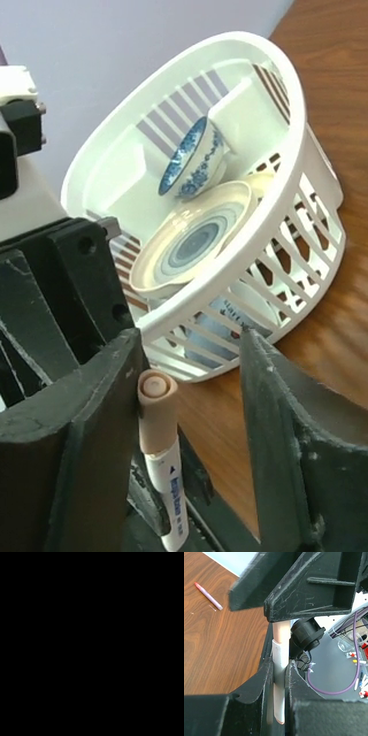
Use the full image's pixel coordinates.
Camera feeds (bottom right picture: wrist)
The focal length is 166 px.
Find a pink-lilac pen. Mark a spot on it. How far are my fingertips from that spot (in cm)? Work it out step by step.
Where the fingertips would meet: at (280, 662), depth ≈ 14.8 cm
Pink-lilac pen: at (208, 596), depth ≈ 46.5 cm
Ahead = object depth - fingertip depth = 46.5 - 14.8 = 31.7 cm
Right of the fingertips ≈ -22.1 cm
Down from the fingertips ≈ -13.3 cm
Total distance = sqrt(ahead^2 + right^2 + down^2) = sqrt(31.7^2 + (-22.1)^2 + (-13.3)^2) = 40.9 cm
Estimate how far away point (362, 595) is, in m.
0.458
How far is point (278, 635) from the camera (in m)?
0.114
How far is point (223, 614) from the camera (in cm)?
47.2
